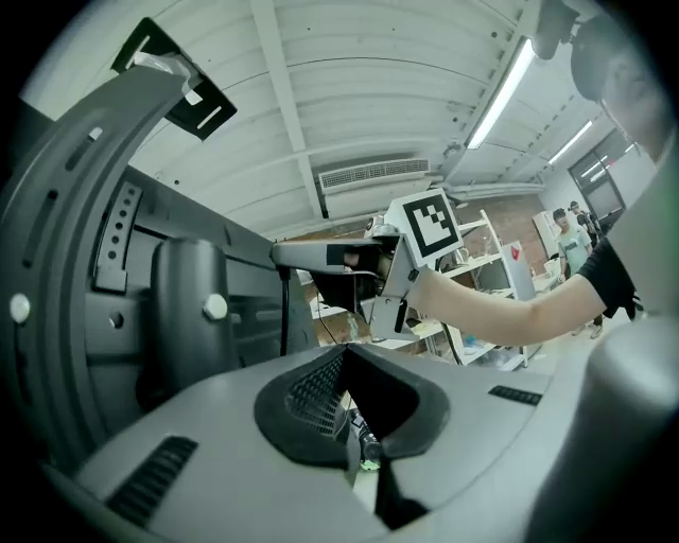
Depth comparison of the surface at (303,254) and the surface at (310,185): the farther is the surface at (310,185).
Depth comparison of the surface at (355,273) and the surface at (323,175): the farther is the surface at (323,175).
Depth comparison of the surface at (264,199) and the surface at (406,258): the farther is the surface at (264,199).
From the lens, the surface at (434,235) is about 13.7 cm away.
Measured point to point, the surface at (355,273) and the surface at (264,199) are 207.4 cm apart.
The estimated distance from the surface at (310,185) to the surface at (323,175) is 18.6 cm.
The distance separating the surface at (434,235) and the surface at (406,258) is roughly 3.7 cm.
